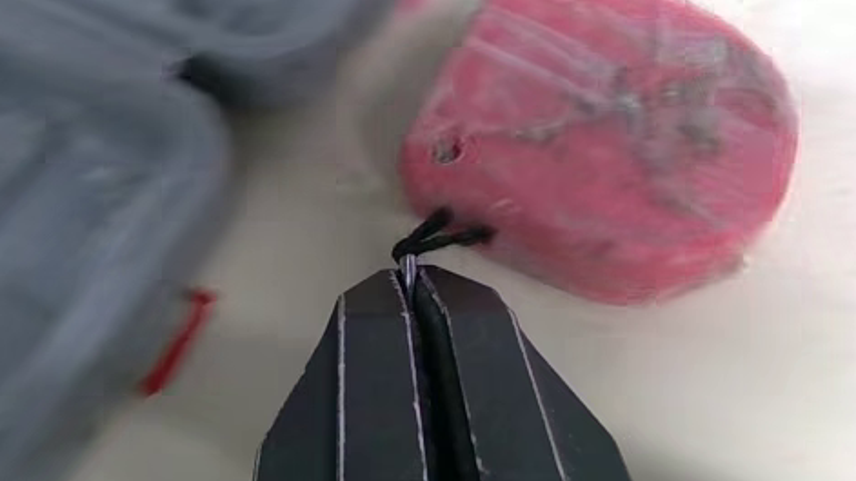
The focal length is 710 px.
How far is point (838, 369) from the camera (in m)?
0.107
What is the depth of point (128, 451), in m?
0.111
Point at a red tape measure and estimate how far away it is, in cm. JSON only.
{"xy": [600, 149], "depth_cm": 10.2}
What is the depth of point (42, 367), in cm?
10.2
